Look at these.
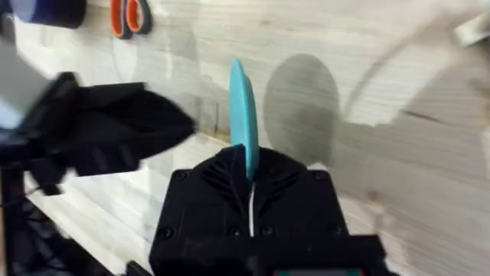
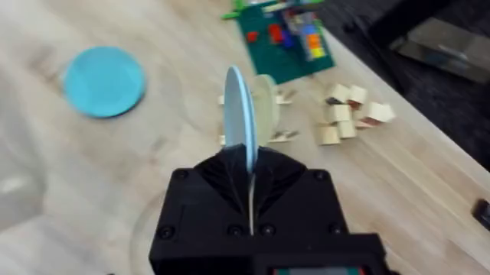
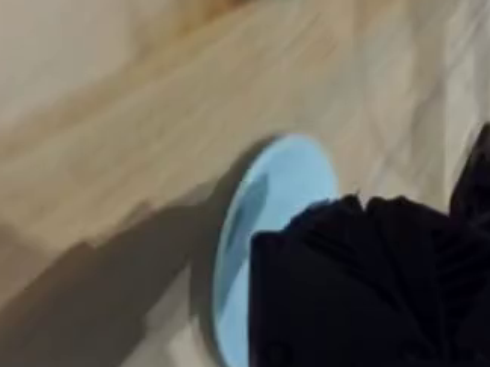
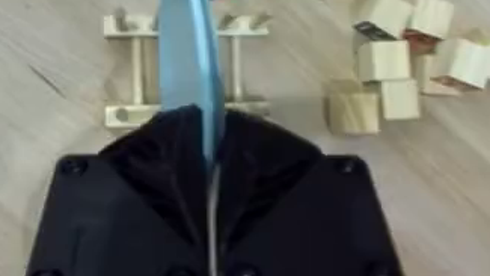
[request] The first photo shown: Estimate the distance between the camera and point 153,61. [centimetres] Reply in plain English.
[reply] The camera depth at point 153,61 is 40.2 cm.
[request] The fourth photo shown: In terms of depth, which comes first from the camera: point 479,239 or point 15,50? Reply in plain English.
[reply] Of point 15,50 and point 479,239, the one nearer the lens is point 15,50.
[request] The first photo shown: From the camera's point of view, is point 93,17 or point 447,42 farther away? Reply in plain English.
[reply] Measured from the camera, the farther of point 447,42 and point 93,17 is point 93,17.
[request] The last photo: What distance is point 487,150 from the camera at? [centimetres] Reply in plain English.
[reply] The range from the camera to point 487,150 is 48.7 cm.
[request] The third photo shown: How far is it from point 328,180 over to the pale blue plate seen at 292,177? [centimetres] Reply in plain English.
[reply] Point 328,180 and the pale blue plate seen at 292,177 sit about 3.7 cm from each other.
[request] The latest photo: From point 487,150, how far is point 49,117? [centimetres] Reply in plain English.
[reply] Taking depth into account, point 487,150 and point 49,117 are 36.3 cm apart.
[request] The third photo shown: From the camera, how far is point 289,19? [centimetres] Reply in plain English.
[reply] Point 289,19 is at a depth of 25.0 cm.
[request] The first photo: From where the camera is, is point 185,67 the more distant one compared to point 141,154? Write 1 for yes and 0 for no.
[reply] 1
